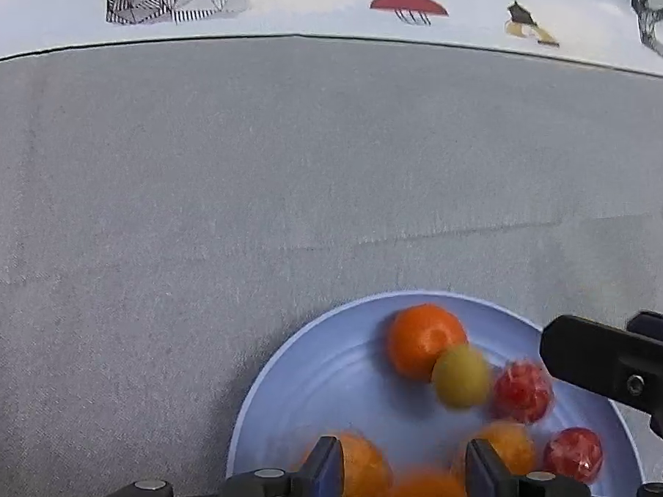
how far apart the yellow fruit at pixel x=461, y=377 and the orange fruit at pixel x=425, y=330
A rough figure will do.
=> 1 inch
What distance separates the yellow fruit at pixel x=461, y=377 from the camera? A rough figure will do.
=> 10 inches
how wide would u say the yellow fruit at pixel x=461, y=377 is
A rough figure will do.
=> 1 inch
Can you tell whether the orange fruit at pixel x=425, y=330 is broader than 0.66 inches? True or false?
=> true
